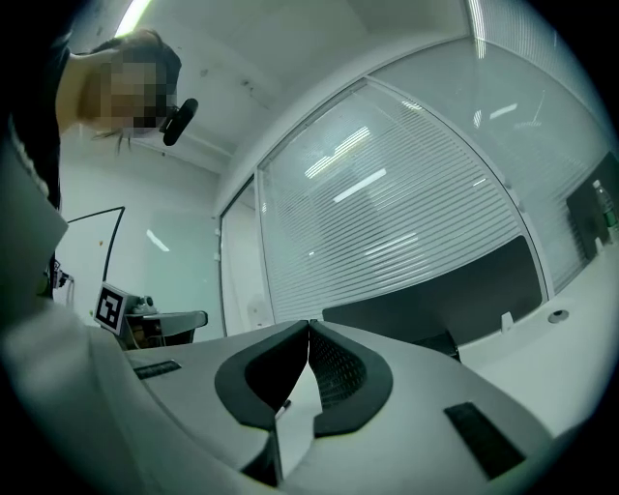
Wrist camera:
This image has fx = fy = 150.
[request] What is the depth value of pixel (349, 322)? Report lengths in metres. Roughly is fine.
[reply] The depth is 0.50 metres.
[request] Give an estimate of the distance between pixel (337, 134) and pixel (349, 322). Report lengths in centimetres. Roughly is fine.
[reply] 100 centimetres
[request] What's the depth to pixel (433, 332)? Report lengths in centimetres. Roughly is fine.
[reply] Roughly 33 centimetres.
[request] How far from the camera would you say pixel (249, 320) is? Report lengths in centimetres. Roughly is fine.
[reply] The depth is 129 centimetres.
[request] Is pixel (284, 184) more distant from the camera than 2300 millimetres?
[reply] no
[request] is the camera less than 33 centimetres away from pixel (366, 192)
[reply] no
